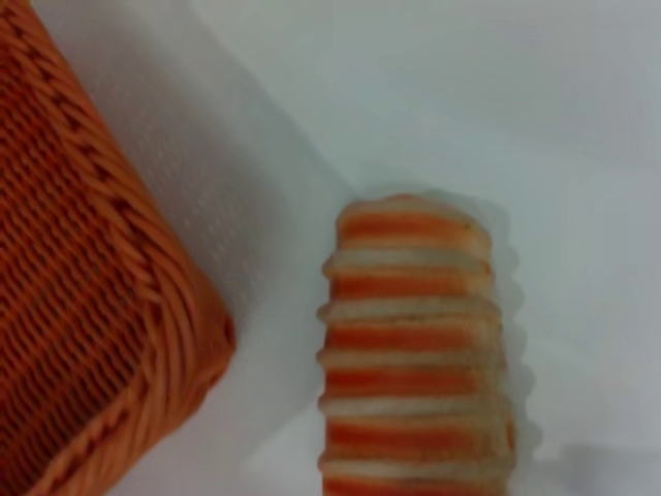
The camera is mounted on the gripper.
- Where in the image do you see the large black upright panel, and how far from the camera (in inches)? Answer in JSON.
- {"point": null, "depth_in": null}
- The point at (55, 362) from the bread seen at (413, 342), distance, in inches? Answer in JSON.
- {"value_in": 6.6}
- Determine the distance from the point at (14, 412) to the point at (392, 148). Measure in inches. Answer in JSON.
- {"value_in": 8.1}
